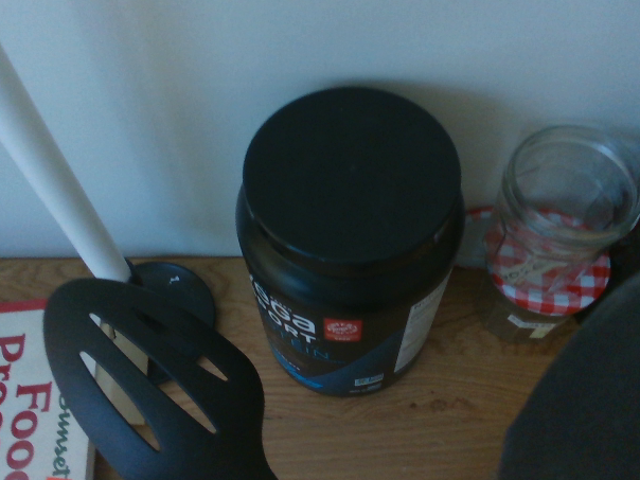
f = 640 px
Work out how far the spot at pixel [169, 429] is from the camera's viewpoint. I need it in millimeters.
268 millimeters
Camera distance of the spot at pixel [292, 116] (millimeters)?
357 millimeters
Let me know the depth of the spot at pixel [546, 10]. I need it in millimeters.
345 millimeters
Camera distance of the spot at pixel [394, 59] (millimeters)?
375 millimeters
